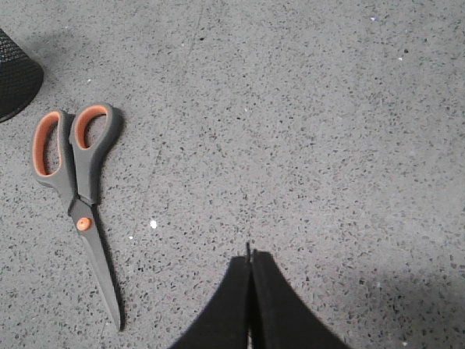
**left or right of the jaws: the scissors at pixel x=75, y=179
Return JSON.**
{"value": "left"}

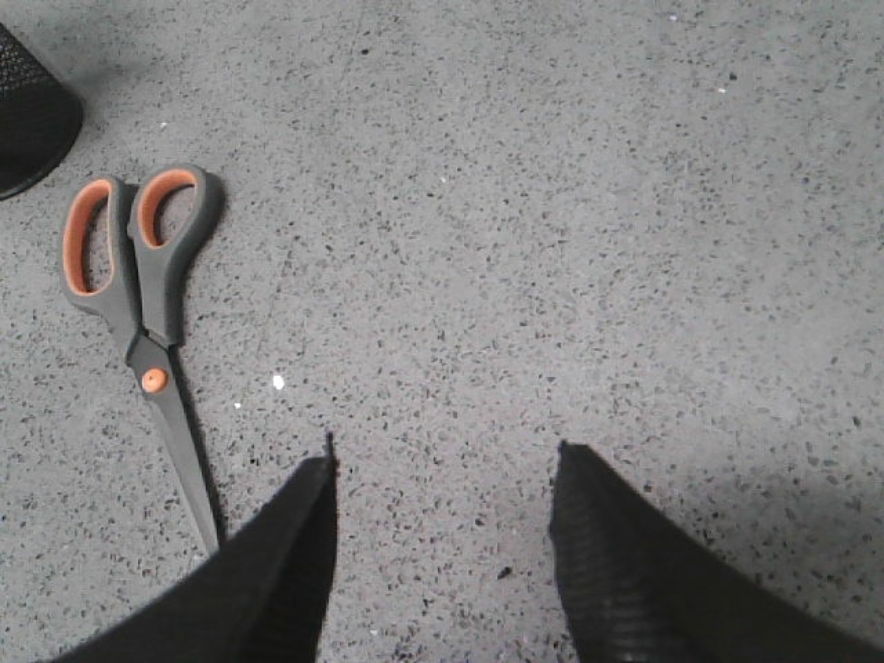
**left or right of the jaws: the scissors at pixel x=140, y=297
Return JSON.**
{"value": "left"}

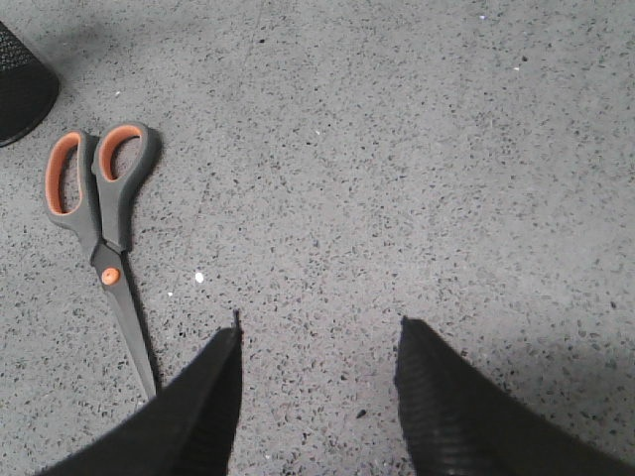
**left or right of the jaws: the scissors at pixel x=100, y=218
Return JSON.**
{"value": "left"}

